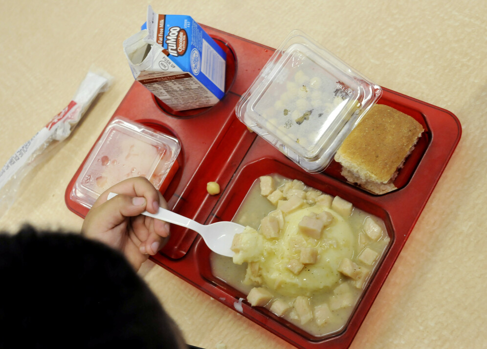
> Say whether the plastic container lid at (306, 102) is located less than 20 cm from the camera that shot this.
No.
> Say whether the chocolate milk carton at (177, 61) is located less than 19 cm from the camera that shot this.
No.
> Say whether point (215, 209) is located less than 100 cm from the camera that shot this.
Yes.
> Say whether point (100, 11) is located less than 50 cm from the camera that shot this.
No.
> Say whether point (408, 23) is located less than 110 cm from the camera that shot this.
Yes.
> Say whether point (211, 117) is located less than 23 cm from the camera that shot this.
No.
